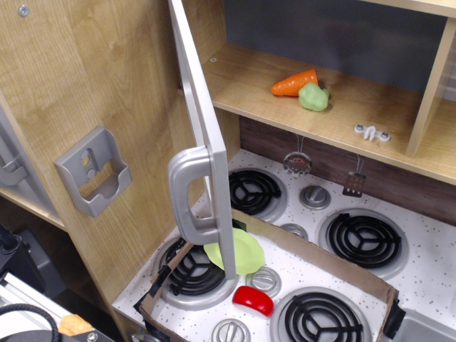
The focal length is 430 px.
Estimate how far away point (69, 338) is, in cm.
27.8
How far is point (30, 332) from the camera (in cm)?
28.2
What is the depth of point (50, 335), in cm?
28.0
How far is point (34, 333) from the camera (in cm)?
28.2
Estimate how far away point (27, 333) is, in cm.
28.2
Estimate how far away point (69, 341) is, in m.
0.276
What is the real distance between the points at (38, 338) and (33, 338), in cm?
0.4
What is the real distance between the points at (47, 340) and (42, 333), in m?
0.007
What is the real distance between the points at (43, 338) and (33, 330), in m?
0.010
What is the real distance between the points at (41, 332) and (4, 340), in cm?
2.3
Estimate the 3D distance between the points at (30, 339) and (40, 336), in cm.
0.6
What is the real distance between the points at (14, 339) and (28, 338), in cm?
0.9
